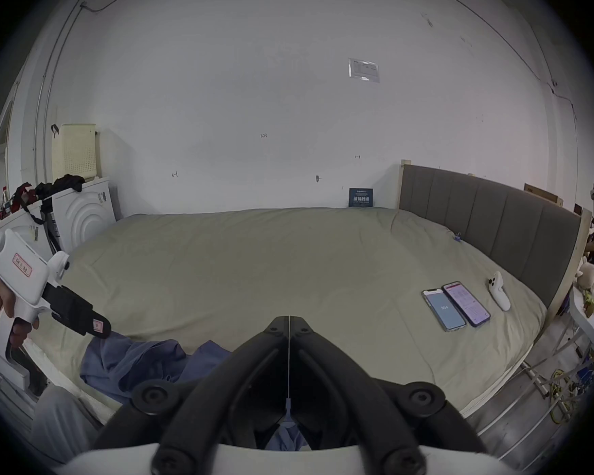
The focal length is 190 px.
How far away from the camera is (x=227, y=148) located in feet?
3.575

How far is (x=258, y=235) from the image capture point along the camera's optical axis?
2.541ft

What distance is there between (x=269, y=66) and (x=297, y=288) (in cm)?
129.4

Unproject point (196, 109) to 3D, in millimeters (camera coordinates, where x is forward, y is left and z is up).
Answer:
(963, 648, 834)

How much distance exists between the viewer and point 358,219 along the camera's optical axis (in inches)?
37.72

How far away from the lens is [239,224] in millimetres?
893

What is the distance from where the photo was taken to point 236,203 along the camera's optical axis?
1.226 m

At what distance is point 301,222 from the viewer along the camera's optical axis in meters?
0.924

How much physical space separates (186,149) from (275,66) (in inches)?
31.50

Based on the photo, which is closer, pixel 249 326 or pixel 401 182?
pixel 249 326

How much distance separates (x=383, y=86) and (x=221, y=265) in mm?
1459

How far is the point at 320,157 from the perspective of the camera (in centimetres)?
115.7

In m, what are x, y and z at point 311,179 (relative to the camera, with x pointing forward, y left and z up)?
(1.208, -0.095, 0.372)

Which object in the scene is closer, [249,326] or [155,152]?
[249,326]

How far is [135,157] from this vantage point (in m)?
1.023

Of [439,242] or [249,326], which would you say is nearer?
[249,326]

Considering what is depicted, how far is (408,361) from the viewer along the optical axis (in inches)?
10.58

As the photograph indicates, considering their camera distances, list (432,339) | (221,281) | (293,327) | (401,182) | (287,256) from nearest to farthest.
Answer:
(293,327), (432,339), (221,281), (287,256), (401,182)

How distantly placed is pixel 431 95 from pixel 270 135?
1294mm

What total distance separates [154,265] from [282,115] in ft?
3.501

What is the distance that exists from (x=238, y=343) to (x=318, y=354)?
312 millimetres

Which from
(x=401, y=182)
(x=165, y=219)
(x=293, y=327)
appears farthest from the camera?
(x=401, y=182)

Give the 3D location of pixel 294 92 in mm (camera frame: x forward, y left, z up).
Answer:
(983, 7, 906)
